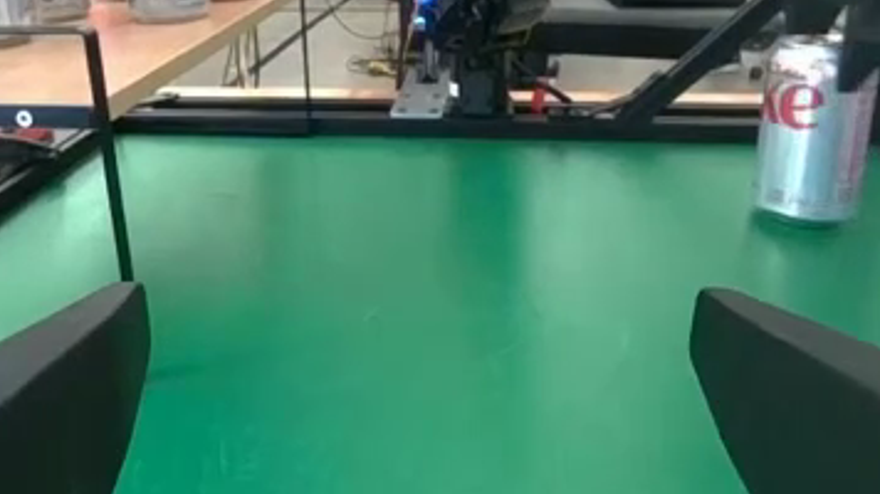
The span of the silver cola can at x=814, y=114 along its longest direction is 12.6 centimetres.
